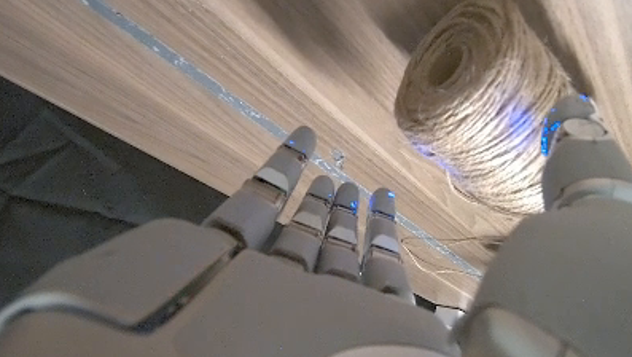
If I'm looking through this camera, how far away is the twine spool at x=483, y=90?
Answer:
Approximately 4.9 inches.
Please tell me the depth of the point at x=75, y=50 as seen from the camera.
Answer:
Approximately 13.0 inches.
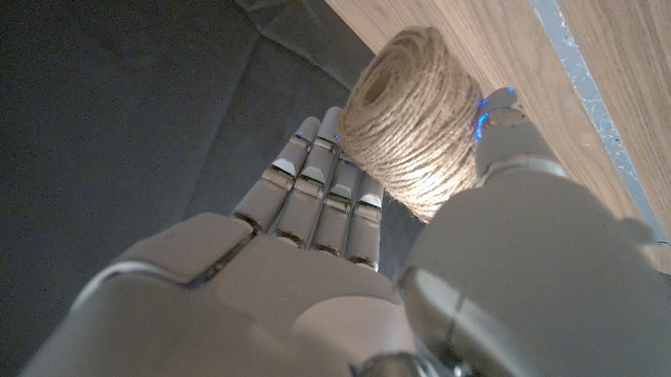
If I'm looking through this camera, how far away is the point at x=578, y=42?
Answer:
Approximately 9.5 inches.
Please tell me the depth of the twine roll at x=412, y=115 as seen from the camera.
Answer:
Approximately 3.9 inches.
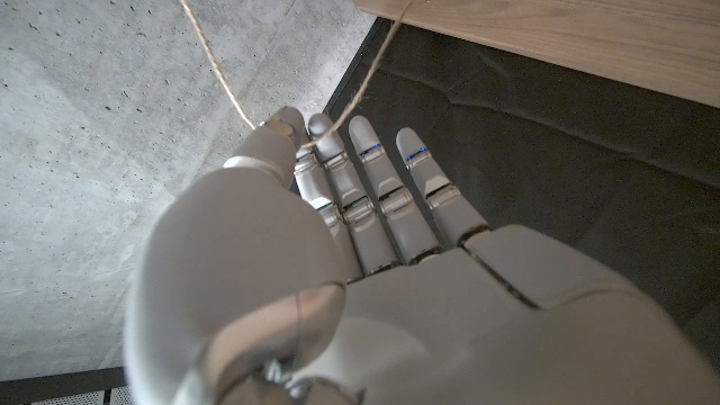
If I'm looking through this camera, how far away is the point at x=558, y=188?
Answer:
Approximately 13.1 inches.
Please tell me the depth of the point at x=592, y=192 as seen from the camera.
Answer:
Approximately 12.2 inches.
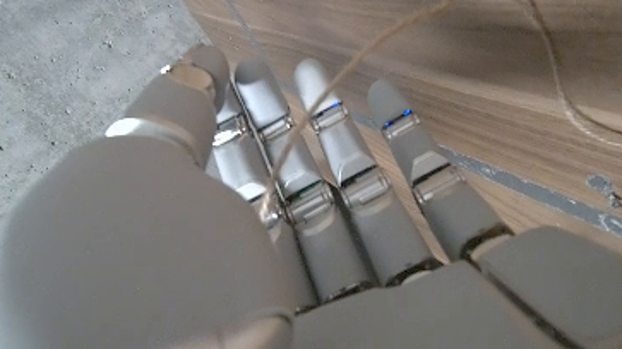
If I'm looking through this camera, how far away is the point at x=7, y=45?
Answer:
Approximately 21.9 inches.
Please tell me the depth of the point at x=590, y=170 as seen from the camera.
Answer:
Approximately 8.6 inches.
